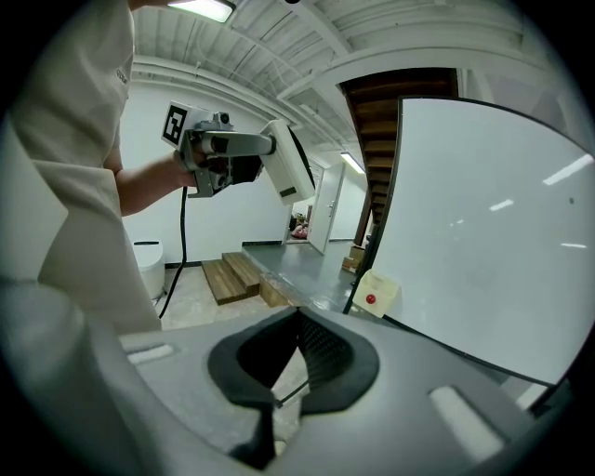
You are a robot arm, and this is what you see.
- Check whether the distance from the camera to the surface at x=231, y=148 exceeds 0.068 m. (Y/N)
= Y
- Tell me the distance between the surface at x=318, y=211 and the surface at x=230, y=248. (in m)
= 2.15
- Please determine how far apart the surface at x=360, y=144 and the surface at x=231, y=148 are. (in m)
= 2.23
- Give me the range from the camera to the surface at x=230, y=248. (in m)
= 2.25
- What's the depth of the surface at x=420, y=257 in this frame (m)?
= 0.38
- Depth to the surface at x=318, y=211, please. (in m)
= 3.36
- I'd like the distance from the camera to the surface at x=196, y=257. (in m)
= 1.88
